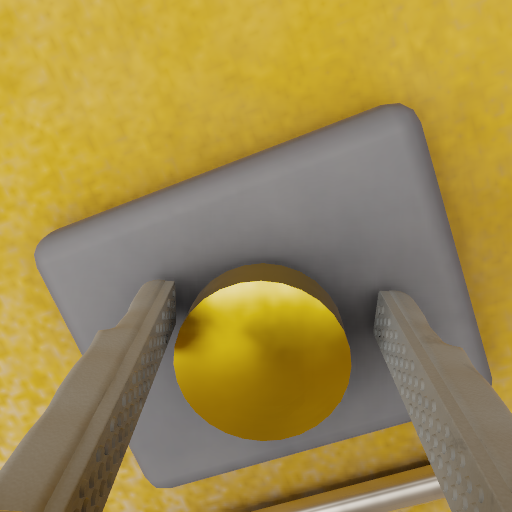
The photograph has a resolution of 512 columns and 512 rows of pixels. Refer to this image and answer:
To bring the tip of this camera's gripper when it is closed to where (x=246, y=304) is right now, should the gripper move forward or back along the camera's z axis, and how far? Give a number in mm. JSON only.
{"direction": "back", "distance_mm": 25}

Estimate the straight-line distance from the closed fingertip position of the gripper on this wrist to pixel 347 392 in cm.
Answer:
4.6

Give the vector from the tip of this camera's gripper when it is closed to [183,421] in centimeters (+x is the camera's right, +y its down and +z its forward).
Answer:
(-3.6, 4.8, 2.1)

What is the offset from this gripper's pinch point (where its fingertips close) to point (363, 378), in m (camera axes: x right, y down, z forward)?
(0.034, 0.028, 0.011)

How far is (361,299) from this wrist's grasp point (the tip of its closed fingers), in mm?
31

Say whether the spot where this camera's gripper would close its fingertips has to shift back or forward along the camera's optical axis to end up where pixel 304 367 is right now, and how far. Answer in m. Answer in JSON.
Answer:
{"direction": "back", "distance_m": 0.022}

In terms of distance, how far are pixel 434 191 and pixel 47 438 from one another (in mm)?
135

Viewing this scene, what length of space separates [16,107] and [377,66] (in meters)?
0.14

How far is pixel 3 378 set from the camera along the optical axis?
21.5 centimetres

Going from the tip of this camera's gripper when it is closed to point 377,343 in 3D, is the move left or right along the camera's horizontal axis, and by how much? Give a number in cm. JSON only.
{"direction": "right", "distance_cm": 3.8}

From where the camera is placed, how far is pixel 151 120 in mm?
180

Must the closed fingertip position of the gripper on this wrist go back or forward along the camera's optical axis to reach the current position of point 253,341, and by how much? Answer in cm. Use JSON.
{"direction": "back", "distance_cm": 2.4}

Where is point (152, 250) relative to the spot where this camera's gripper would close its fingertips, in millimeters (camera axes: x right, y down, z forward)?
(-44, -20, 2)

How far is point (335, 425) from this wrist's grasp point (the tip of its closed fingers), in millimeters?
56

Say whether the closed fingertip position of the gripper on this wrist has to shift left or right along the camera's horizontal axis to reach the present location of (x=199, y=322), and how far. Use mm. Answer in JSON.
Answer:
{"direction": "left", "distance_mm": 24}

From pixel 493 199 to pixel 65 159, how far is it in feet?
0.55

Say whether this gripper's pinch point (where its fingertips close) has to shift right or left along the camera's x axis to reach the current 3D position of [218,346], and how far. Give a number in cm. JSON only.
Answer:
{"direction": "left", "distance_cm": 1.8}

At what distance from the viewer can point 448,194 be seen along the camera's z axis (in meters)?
0.18

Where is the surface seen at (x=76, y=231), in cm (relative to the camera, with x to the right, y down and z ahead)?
(-6.5, -0.9, 17.2)

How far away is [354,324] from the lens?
17.2 cm
